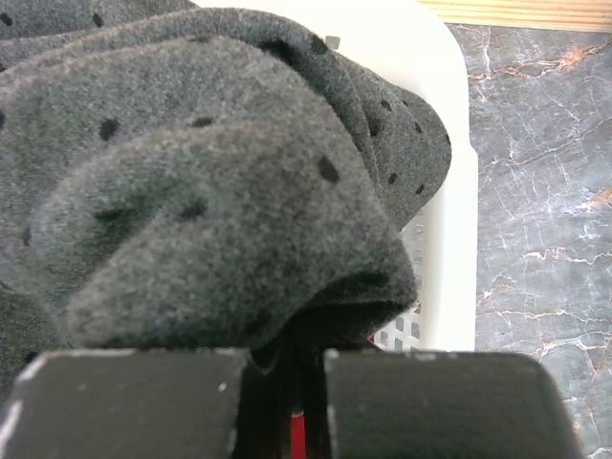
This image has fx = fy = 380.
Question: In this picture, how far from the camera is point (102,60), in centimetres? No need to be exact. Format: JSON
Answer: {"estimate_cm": 7}

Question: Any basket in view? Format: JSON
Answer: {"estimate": true}

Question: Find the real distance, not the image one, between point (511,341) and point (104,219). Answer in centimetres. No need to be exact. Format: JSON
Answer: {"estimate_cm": 27}

